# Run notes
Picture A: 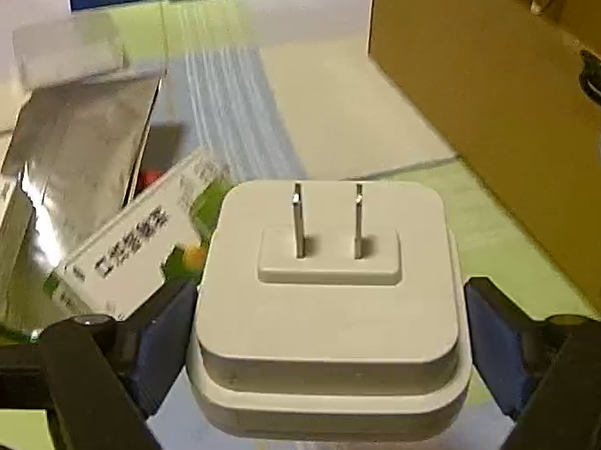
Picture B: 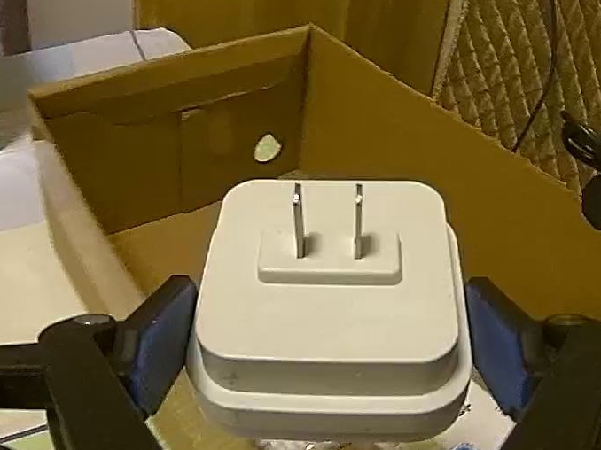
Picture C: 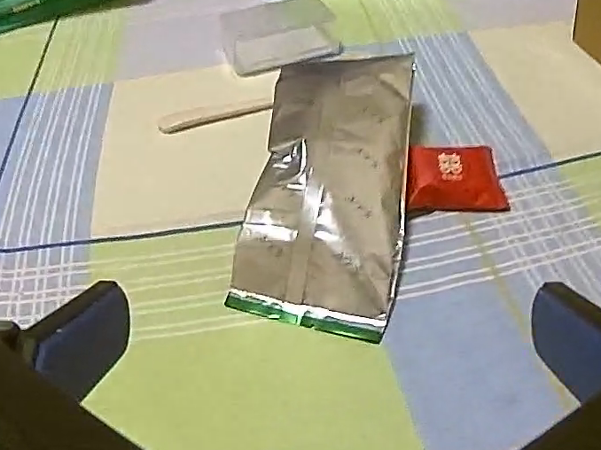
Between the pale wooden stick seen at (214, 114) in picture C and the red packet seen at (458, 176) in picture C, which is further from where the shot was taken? The pale wooden stick sits farther back.
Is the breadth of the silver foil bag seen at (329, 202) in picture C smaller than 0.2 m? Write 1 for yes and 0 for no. 1
